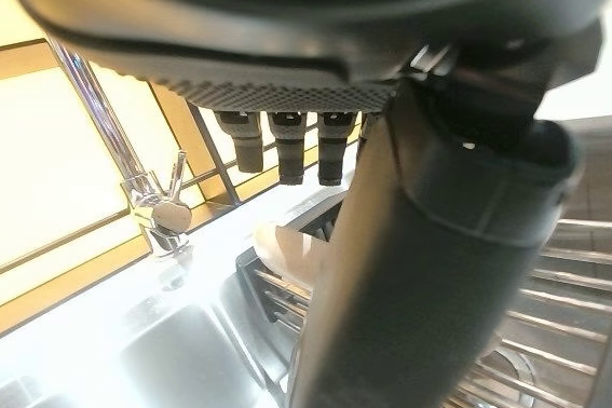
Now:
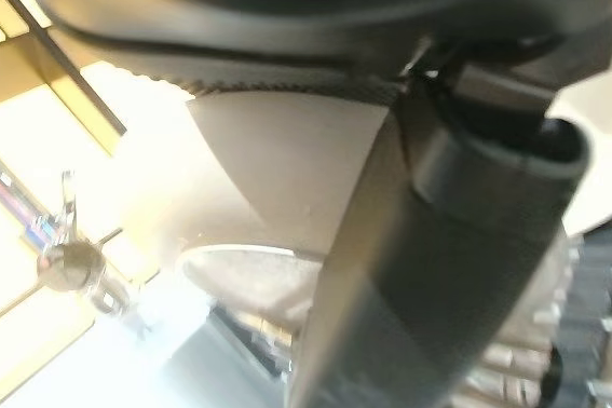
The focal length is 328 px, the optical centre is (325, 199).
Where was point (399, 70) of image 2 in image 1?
on the gripper
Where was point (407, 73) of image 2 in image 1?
on the gripper
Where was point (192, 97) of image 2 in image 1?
[337, 193]
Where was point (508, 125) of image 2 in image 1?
on the gripper
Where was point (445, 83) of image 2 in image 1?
on the gripper
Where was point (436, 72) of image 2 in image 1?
on the gripper
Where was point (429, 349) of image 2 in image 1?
on the gripper
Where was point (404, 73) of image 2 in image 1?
on the gripper
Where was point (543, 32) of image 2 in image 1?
on the gripper
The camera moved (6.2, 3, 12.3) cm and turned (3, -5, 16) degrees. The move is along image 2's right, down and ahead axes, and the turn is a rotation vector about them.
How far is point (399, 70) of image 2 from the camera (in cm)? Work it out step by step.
Match in image 1: it moves with the camera, so can't triangulate
Depth ≈ 6.1 cm
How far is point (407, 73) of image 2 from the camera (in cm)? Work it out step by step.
Match in image 1: it moves with the camera, so can't triangulate
Depth ≈ 6.2 cm
